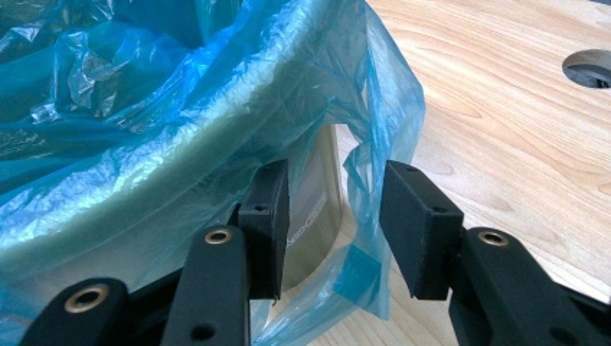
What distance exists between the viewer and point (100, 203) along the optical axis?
7.4 cm

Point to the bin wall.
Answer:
(317, 201)

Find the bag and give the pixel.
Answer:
[368, 179]

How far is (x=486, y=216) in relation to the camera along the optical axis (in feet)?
0.780

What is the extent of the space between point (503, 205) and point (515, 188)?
1.8 cm

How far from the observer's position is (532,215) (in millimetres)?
230

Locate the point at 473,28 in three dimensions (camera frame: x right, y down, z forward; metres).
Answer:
(0.185, -0.159, 0.342)

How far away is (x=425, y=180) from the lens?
0.287 feet

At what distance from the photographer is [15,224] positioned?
0.241 feet

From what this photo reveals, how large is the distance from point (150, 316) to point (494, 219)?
24.5 cm

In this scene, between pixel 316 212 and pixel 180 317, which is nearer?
pixel 180 317

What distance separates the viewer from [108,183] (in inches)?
3.01

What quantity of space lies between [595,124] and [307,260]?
0.257 m

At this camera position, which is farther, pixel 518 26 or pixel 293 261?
pixel 518 26

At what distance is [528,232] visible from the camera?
0.225 metres

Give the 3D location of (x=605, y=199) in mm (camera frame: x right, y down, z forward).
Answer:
(216, 19, 224)

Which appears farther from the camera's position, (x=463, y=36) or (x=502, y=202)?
(x=463, y=36)

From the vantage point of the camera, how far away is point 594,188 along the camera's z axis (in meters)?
0.229

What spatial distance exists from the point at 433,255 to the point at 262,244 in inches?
1.58
